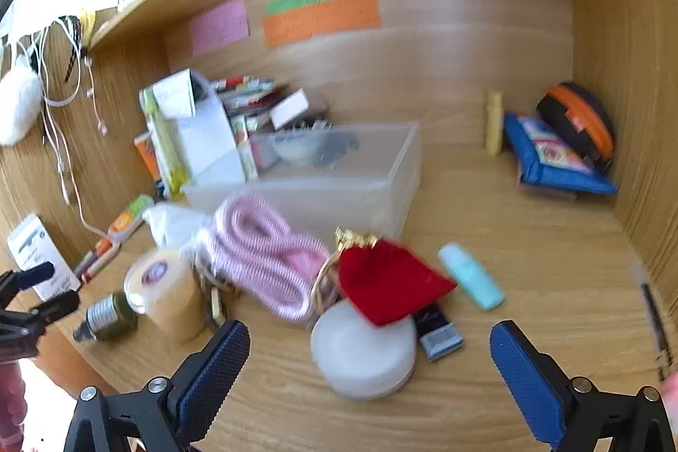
- Suppose a pointer is wrongly resting on the round white lidded jar instead of the blue pouch located at (552, 161). To fix it, should it slide left or right in the picture?
- Right.
- Viewed from the camera, which direction does the round white lidded jar move if it trades places with the blue pouch located at (552, 161): right or left?
- Right.
- Dragging a cursor across the photo from the right edge to the left edge, which would it pass first, the cream tape roll or the red pouch located at (387, 281)?
- The red pouch.
- If the robot shifts sideways to the camera's left, does it go toward or away from the cream tape roll?
- Toward.
- Tearing strips off a print of this image starting at its bottom, which of the teal tube or the blue pouch located at (552, 161) is torn away first?
- The teal tube.
